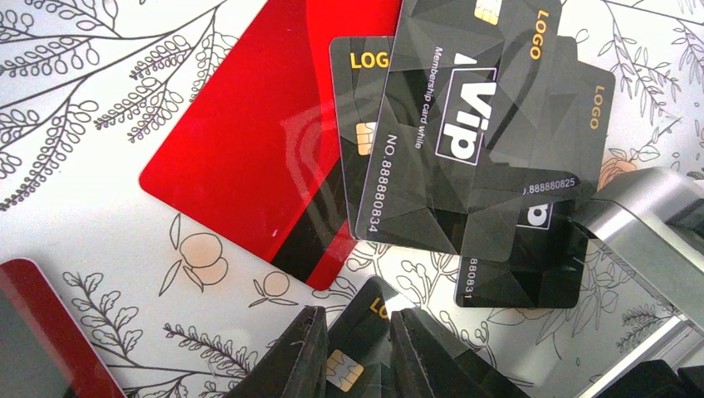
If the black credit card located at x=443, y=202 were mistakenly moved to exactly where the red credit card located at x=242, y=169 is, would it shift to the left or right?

left

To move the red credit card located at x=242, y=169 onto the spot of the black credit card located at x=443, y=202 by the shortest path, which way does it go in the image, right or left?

right

